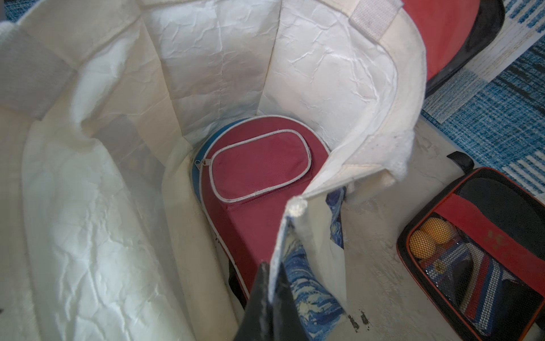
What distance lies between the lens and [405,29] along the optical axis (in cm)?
15.4

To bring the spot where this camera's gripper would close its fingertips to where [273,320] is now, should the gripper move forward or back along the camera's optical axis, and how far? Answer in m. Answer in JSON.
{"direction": "back", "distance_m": 0.032}

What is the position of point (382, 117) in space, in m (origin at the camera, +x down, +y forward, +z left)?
(-0.038, 0.153, -0.091)

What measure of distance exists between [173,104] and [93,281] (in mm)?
200

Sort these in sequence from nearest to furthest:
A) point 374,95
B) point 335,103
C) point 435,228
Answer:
point 374,95, point 335,103, point 435,228

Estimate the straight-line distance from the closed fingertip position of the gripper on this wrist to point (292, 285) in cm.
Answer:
3.1

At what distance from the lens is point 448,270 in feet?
0.937

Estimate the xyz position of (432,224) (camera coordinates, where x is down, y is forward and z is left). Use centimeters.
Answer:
(8.5, 31.5, -26.9)

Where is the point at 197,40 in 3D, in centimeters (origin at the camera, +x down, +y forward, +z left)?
(-12.0, 19.3, 7.3)

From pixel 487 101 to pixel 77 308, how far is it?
654 millimetres

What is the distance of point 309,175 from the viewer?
0.934 feet

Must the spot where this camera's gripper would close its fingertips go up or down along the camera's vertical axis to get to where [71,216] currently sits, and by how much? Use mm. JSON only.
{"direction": "up", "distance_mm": 25}

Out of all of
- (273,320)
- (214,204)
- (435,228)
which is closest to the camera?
(273,320)

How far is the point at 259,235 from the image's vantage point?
0.258m

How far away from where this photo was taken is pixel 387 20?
15.6 cm

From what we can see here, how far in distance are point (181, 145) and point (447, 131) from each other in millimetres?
606

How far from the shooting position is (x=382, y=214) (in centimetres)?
34.9

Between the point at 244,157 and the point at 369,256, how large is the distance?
0.834 feet

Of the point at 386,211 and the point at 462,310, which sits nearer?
the point at 462,310

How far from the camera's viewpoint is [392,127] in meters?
0.142

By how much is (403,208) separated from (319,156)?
20.4 cm

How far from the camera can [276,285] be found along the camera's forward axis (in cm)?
7.1

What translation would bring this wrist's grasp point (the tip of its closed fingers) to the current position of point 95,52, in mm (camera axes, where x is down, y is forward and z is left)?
(-122, 31, 116)

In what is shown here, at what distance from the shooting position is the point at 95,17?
0.393 feet

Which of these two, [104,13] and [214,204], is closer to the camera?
[104,13]

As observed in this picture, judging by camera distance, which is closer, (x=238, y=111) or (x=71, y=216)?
(x=71, y=216)

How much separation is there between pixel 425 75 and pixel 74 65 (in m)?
0.250
